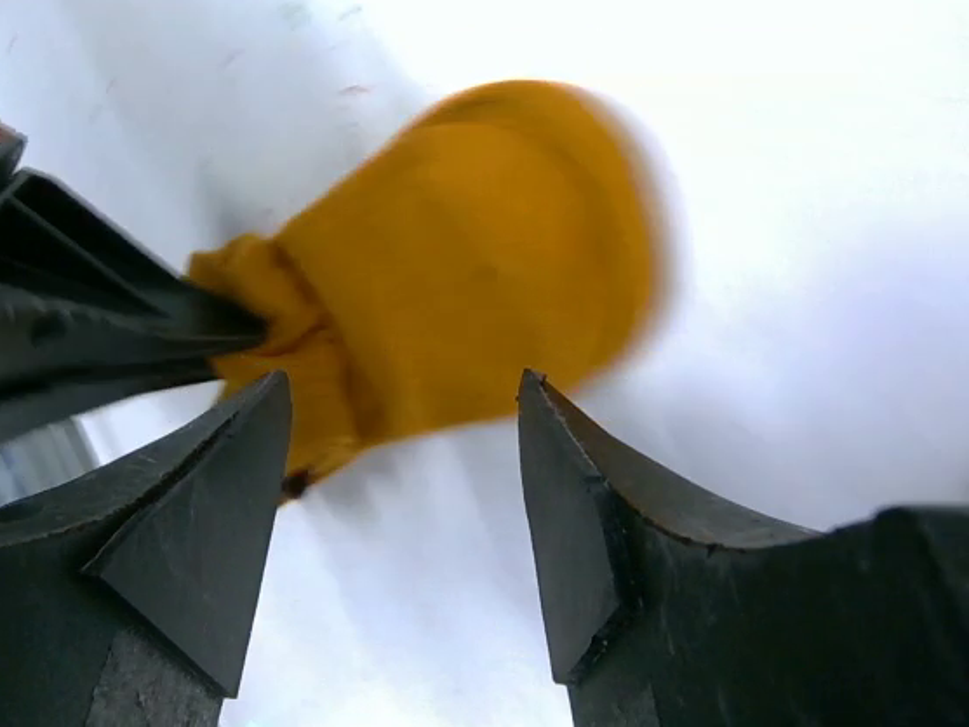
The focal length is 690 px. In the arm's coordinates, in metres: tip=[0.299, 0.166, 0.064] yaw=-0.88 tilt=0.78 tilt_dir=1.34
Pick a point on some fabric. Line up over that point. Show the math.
Fabric: at (487, 249)
Where the gripper would land: (496, 333)
Offset right in the image ≈ -0.002 m
Offset up in the image ≈ 0.024 m
Image right, in the arm's axes = (cos(yaw), sin(yaw)) = (cos(-0.88), sin(-0.88)) = (0.637, -0.771)
Image up, in the arm's axes = (-sin(yaw), cos(yaw)) = (0.771, 0.637)
Move = offset right × image right + offset up × image up = -0.002 × (0.637, -0.771) + 0.024 × (0.771, 0.637) = (0.017, 0.017) m
Goal = tip + move = (0.299, 0.166) + (0.017, 0.017) = (0.316, 0.183) m
Distance to move = √(0.017² + 0.017²) = 0.024 m
Lined up already (within 0.02 m)? 0.024 ≥ 0.02, so no
